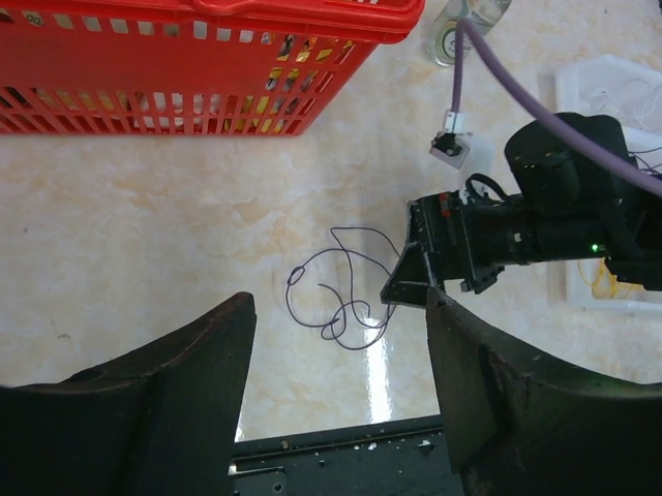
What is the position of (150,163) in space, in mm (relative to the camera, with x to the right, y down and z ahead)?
(-201, -92, 435)

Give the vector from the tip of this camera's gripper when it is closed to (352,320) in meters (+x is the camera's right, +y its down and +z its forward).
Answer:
(0.017, 0.064, 0.316)

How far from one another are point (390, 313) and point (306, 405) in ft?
0.462

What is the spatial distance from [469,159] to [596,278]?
346 millimetres

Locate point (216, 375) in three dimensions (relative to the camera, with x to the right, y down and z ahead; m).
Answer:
(-0.031, 0.033, 0.104)

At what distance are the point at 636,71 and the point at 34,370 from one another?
0.840m

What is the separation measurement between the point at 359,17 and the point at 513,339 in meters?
0.236

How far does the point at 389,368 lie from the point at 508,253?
0.198 metres

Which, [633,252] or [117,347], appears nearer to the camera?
[633,252]

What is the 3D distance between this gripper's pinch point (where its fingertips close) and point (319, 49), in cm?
22.8

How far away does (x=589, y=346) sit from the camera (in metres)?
0.554

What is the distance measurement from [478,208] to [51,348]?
419mm

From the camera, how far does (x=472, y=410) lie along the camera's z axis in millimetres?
95

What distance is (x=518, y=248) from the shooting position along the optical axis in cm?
34.4

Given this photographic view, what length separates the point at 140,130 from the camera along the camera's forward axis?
41.8 centimetres

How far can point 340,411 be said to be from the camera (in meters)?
0.440

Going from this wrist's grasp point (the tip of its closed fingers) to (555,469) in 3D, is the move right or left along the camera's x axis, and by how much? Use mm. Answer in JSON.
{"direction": "right", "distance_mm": 33}

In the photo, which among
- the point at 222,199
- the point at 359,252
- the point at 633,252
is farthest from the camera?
the point at 359,252

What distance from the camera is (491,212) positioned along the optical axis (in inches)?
14.08

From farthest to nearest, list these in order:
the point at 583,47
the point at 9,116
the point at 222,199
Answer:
the point at 583,47 → the point at 222,199 → the point at 9,116

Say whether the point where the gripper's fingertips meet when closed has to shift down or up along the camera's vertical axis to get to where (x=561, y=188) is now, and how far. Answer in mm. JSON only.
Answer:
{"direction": "up", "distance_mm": 62}

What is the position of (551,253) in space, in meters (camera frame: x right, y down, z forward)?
(0.177, 0.004, 0.329)

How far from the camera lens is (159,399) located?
0.072 m

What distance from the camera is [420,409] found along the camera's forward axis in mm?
467

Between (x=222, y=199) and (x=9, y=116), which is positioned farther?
(x=222, y=199)

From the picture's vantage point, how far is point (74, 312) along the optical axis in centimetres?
38.7
